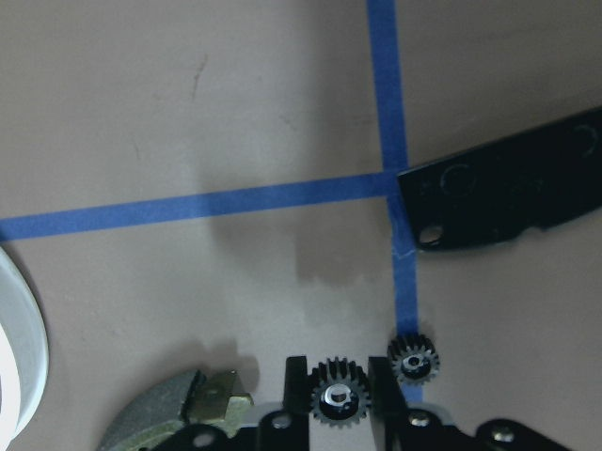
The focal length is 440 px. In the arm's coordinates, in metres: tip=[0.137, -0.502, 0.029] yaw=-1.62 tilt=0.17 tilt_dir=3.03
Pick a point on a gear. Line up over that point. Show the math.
Gear: at (340, 394)
Where the gripper would land: (332, 329)
Offset right in the picture ≈ 0.000 m
Offset up in the picture ≈ 0.009 m, ignoring height (the point only appears below the landing spot because of the viewpoint)
Picture right, in the arm's axes = (cos(yaw), sin(yaw)) = (cos(-1.62), sin(-1.62)) = (-0.049, -0.999)
Picture up, in the arm's axes = (-sin(yaw), cos(yaw)) = (0.999, -0.049)
Move = offset right * picture right + offset up * picture up = 0.000 * (-0.049, -0.999) + 0.009 * (0.999, -0.049) = (0.009, 0.000) m
Goal = tip + move = (0.137, -0.502) + (0.009, 0.000) = (0.146, -0.502) m
Distance to move = sqrt(0.009^2 + 0.000^2) = 0.009 m
Lined up to begin with (within 0.02 m)? 0.009 < 0.02, so yes
